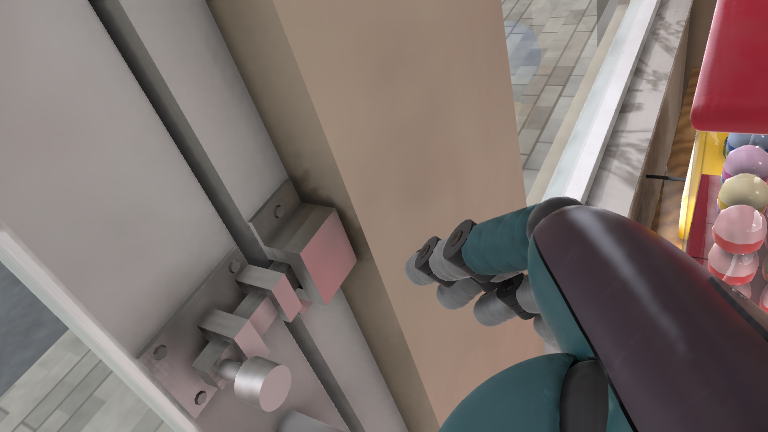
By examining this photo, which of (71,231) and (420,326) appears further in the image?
(420,326)

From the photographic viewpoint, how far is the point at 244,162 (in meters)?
0.289

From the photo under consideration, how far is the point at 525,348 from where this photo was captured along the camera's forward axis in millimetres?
676

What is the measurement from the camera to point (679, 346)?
83 millimetres

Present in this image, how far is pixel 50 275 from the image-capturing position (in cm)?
22.2

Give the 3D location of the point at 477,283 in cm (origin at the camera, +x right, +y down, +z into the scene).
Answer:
(3.7, 2.6, 21.7)

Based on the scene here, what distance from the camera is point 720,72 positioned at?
0.461 metres

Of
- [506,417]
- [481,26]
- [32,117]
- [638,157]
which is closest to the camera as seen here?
[506,417]

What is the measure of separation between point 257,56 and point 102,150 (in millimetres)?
82

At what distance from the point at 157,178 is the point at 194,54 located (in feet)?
0.195

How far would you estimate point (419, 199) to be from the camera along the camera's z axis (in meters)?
0.378

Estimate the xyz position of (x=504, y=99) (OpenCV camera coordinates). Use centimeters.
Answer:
(10.7, -10.4, 49.2)

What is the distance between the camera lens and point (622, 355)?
88mm

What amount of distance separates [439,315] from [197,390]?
0.202 meters

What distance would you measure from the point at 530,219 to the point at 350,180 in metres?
0.171

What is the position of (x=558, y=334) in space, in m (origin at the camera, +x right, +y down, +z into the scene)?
(0.034, 0.023, 0.108)

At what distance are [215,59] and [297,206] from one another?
98 millimetres

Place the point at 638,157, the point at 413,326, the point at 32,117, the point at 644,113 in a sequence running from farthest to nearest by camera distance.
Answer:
1. the point at 644,113
2. the point at 638,157
3. the point at 413,326
4. the point at 32,117

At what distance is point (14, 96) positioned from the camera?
201 millimetres

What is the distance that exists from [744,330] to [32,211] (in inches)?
9.03

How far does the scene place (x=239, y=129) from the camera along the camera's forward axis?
283 mm

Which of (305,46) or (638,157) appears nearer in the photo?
(305,46)
